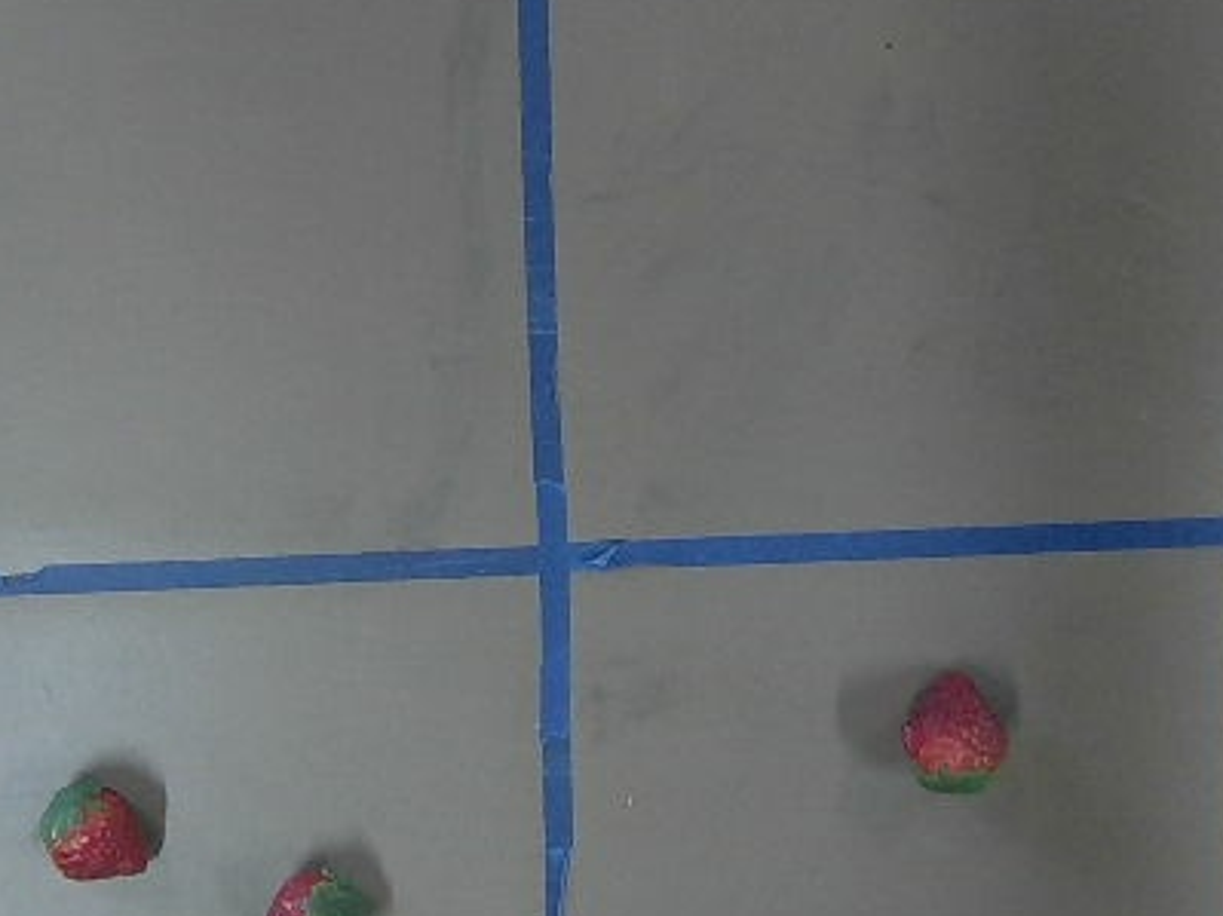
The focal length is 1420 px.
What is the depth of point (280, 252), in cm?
47.0
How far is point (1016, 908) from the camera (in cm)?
49.3
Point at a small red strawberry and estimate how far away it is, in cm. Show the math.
Position in the image: (957, 745)
Edge pixels: (920, 692), (983, 786)
Size in pixels = √((983 - 920)² + (786 - 692)²) = 113 px
Actual size ≈ 3.5 cm
Distance from the camera = focal length × actual size / size in pixels = 1420 × 3.5 / 113 = 44.0 cm
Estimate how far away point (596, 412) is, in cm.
47.5
